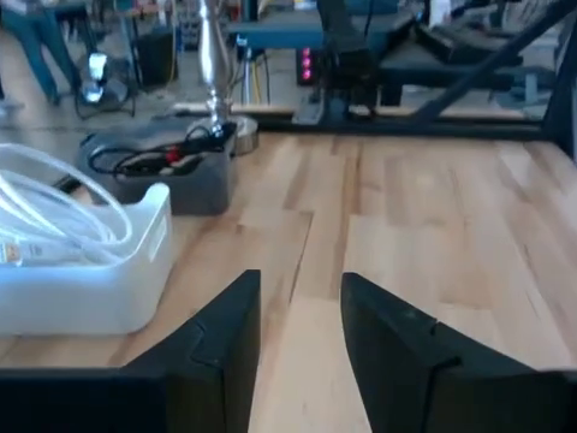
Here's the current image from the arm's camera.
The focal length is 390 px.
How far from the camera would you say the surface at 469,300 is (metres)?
0.371 meters or so.

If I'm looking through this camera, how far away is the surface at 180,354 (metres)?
Its depth is about 0.061 meters.

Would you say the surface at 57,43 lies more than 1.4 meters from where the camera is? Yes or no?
yes

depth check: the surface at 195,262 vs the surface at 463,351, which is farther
The surface at 195,262, it's more distant.

